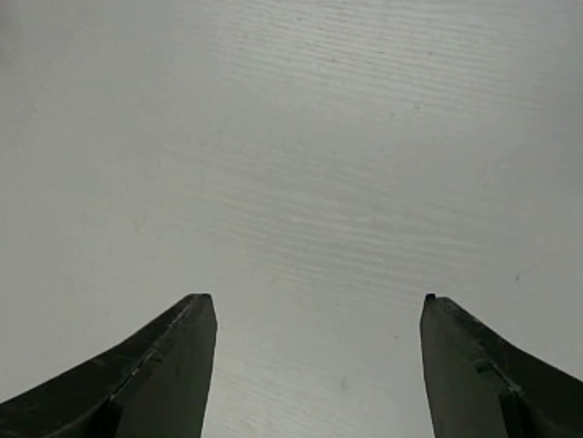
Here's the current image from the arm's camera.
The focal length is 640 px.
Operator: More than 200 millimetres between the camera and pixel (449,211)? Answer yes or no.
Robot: yes
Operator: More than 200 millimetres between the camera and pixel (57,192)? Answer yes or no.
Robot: yes
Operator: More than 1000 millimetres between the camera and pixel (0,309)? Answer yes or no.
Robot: no
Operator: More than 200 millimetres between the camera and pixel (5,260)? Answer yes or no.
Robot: yes
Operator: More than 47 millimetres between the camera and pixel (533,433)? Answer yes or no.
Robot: yes
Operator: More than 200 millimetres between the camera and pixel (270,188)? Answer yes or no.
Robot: yes
